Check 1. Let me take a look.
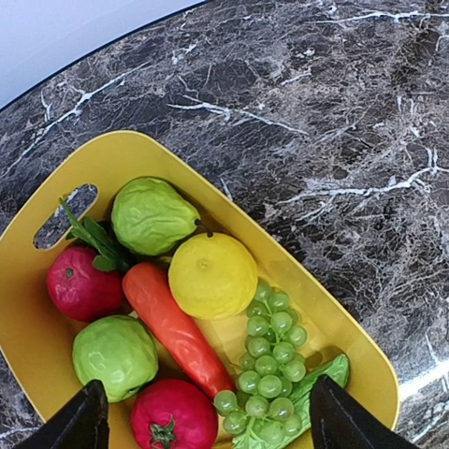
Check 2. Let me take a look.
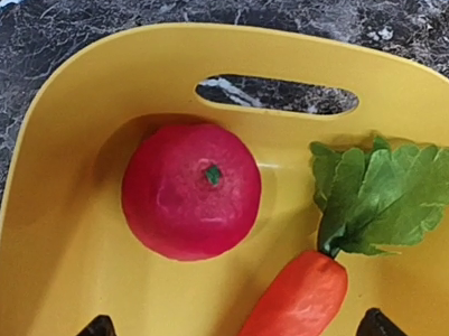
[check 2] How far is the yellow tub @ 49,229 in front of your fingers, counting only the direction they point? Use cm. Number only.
6
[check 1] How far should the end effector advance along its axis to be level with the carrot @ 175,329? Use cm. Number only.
14
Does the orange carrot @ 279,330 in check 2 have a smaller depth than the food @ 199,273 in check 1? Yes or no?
yes
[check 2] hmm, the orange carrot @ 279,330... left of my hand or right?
right
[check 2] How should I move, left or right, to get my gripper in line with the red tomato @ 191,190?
left
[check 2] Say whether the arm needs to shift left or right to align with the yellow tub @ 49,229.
left
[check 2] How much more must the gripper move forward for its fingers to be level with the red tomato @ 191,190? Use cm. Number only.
8
